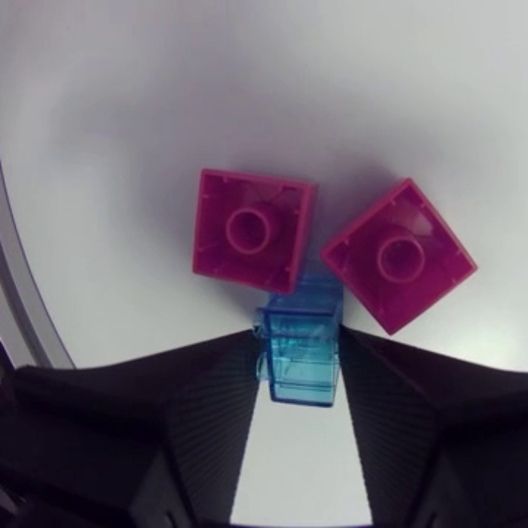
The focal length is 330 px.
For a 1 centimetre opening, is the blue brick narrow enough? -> Nope.
